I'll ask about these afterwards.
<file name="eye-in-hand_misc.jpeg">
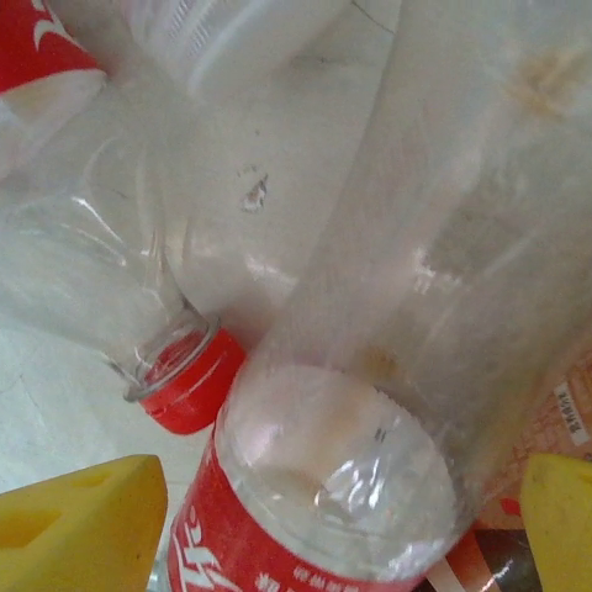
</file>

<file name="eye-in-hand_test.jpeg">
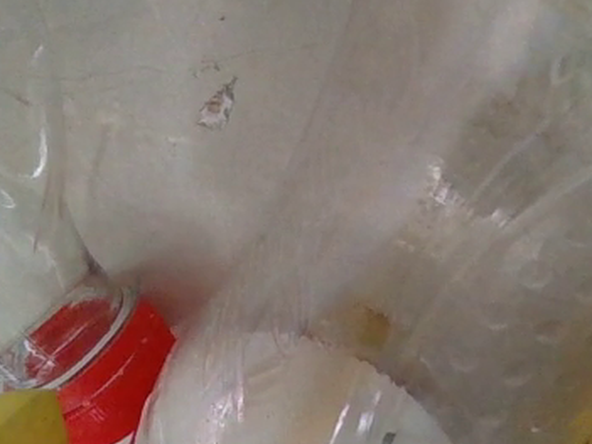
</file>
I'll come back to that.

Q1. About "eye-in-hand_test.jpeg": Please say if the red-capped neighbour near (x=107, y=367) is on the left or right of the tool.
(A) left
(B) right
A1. (A)

